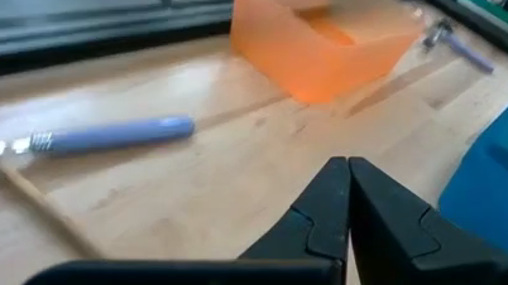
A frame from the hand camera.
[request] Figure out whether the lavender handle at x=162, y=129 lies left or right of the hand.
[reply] left
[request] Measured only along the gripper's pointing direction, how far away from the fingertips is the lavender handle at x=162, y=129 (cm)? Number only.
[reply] 14.7
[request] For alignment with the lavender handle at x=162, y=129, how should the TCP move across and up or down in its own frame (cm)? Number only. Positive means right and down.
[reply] (-10.8, 4.9)
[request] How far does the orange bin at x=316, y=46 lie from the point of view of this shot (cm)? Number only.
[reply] 33.1
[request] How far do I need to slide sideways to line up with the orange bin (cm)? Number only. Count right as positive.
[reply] -0.8
